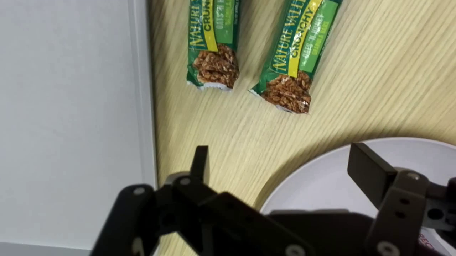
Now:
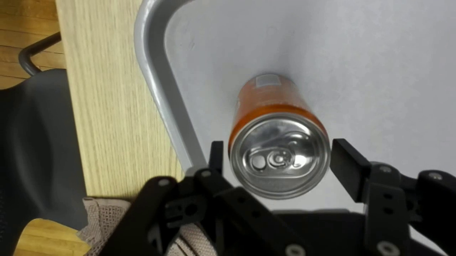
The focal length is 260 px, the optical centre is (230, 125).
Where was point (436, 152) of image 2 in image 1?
[82, 107]
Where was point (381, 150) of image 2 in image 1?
[30, 90]
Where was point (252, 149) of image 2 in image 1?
out of view
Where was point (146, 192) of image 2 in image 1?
on the gripper
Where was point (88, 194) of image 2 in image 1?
out of view
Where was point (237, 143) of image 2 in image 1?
out of view
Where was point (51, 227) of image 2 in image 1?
out of view
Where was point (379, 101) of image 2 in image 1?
[21, 36]
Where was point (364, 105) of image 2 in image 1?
[7, 35]
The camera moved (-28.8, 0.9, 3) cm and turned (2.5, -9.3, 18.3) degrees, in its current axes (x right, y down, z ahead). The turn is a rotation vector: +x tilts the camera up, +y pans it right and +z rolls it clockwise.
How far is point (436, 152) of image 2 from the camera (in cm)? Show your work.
Match in image 1: (82, 107)
Lens distortion: small
With the camera's turn undone = (82, 107) rotated by (-2.5, 9.3, -18.3) degrees = (136, 157)
Parallax in x = 136 − 436 = -300 px
Pixels from centre = 136 − 230 = -94 px
Depth = (focal length × move right − pixels from centre × move ahead) ÷ parallax = (260 × (-28.8) − (-94) × 3) ÷ (-300) = (-7488 − (-282)) ÷ (-300) = -7206 ÷ (-300) = 24.0 cm
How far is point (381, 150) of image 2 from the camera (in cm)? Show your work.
Match in image 1: (30, 90)
Lens distortion: small
With the camera's turn undone = (30, 90) rotated by (-2.5, 9.3, -18.3) degrees = (91, 156)
Parallax in x = 91 − 381 = -290 px
Pixels from centre = 91 − 230 = -139 px
Depth = (focal length × move right − pixels from centre × move ahead) ÷ parallax = (260 × (-28.8) − (-139) × 3) ÷ (-290) = (-7488 − (-417)) ÷ (-290) = -7071 ÷ (-290) = 24.4 cm
